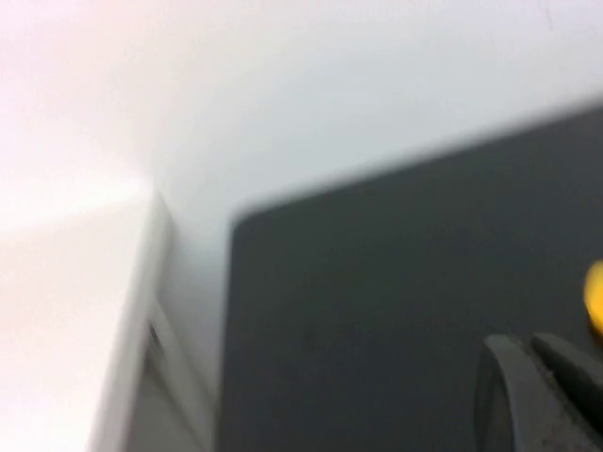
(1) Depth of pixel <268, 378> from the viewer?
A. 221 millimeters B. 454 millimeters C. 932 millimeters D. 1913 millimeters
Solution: B. 454 millimeters
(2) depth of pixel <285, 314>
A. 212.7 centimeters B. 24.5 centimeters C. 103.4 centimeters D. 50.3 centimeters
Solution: D. 50.3 centimeters
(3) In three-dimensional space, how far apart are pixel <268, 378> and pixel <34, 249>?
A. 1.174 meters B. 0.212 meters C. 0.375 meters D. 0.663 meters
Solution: C. 0.375 meters
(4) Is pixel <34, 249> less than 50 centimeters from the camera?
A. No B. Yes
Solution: A. No
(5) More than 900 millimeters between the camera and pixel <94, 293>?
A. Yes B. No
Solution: B. No
